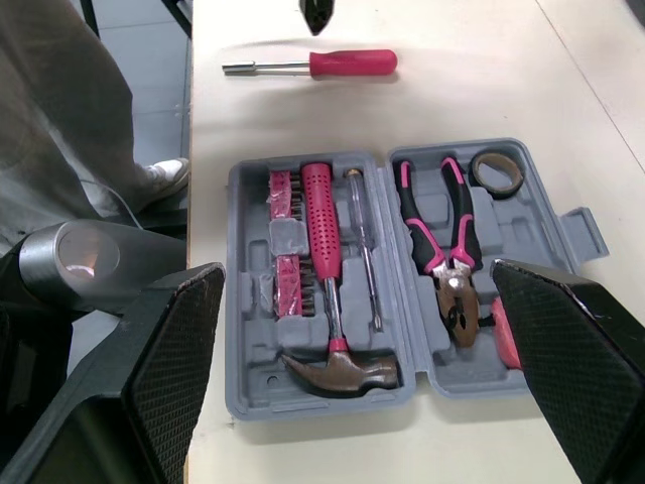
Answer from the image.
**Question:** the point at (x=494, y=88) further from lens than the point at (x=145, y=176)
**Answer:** No

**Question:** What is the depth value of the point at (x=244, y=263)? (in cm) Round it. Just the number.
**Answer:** 30

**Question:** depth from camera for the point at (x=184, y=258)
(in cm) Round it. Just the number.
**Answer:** 46

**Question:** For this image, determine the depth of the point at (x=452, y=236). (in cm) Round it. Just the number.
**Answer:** 30

